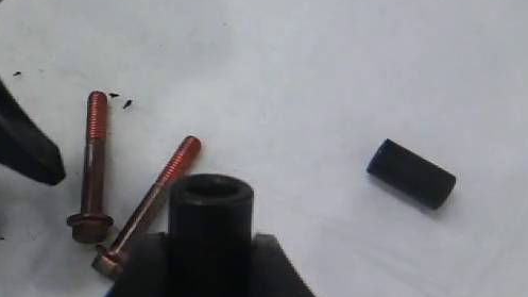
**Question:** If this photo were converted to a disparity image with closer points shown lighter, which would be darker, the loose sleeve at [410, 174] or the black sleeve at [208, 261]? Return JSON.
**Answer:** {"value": "the loose sleeve"}

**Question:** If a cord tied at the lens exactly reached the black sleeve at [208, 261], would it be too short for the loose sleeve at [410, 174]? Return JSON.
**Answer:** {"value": "yes"}

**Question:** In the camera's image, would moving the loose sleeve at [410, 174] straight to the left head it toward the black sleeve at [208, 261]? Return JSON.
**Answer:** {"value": "yes"}

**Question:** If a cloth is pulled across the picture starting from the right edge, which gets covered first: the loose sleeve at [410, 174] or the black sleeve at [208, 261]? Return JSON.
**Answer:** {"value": "the loose sleeve"}

